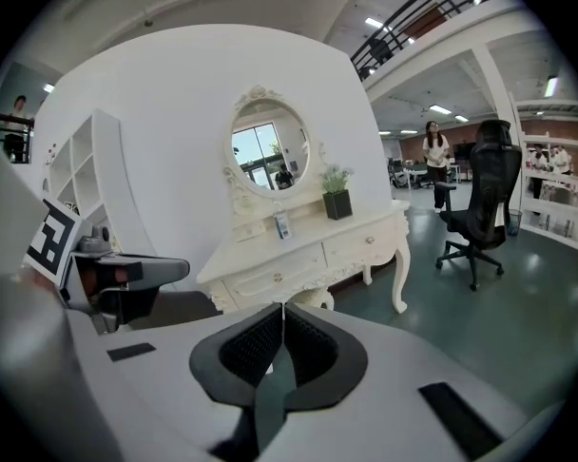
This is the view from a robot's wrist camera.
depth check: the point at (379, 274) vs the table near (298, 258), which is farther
the point at (379, 274)
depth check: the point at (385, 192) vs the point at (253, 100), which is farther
the point at (385, 192)
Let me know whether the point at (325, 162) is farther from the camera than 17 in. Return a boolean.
true
